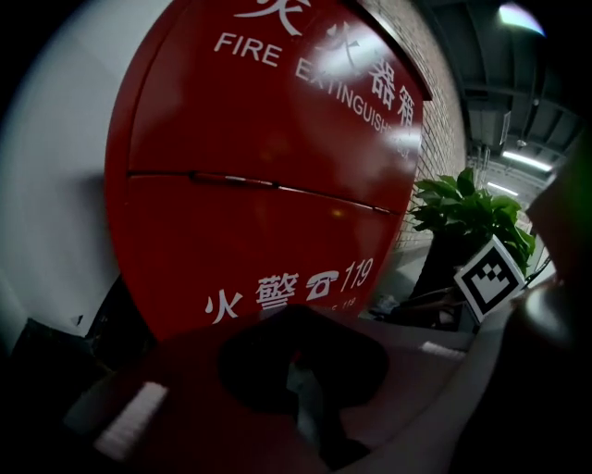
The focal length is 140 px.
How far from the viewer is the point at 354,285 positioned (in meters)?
0.203

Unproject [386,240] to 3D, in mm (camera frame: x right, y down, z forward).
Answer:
(144, 5, 198)

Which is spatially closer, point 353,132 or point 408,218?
point 353,132

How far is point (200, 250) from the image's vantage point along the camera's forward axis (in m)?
0.080

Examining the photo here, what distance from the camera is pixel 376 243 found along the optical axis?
18.4cm

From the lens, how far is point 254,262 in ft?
0.340

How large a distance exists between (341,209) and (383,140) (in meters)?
0.091

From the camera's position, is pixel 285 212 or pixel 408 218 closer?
pixel 285 212

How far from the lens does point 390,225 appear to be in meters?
0.187

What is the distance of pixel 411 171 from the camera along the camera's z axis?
0.164 metres

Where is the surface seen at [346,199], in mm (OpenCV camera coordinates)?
(47, -35, 122)

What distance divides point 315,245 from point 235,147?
0.099 meters

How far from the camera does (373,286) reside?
0.819ft

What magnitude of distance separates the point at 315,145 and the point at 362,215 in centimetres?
8.9

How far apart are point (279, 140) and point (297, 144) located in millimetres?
12

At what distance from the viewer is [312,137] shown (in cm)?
8.4

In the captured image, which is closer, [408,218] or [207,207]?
[207,207]

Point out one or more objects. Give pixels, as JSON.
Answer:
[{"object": "potted plant", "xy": [462, 218]}]
